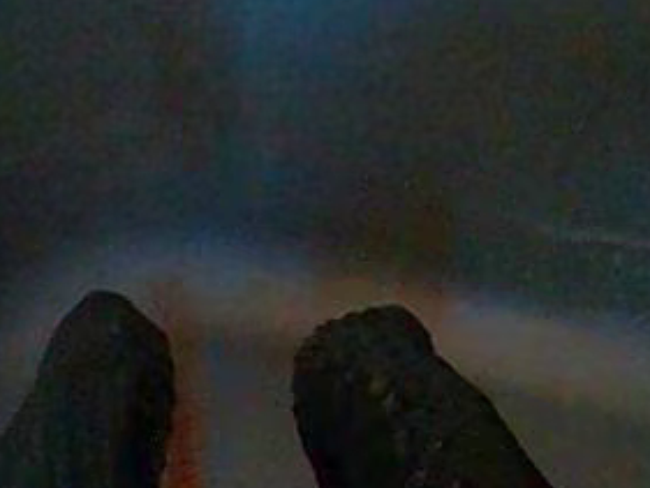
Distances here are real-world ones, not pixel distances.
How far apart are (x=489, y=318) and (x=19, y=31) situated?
209 mm

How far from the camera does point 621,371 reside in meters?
0.373

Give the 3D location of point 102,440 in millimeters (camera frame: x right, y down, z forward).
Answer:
(-18, 16, 72)

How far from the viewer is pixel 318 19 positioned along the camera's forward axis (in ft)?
1.066

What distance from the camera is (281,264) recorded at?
1.218 ft

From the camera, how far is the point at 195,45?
12.81 inches

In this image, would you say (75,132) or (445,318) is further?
(445,318)

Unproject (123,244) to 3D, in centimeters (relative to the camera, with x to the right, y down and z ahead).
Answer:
(-7.9, 0.0, 35.1)

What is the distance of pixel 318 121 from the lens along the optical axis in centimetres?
34.5

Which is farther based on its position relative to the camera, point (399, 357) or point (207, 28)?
point (207, 28)

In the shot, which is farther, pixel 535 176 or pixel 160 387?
pixel 535 176

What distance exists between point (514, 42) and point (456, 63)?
0.020 metres

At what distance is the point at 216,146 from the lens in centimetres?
34.7

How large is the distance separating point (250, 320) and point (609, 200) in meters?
0.140

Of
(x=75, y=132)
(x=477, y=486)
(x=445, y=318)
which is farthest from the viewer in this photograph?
(x=445, y=318)

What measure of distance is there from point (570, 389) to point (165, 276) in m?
0.163

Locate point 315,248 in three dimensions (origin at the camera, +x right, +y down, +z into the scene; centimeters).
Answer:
(-0.5, 0.2, 37.1)

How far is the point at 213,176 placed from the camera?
354 millimetres

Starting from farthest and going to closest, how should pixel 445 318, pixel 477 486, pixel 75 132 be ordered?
pixel 445 318
pixel 75 132
pixel 477 486

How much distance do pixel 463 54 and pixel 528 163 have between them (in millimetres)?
48

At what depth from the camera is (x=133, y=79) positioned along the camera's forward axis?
0.324 meters

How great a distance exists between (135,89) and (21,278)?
80 millimetres

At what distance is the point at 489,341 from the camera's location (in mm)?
374
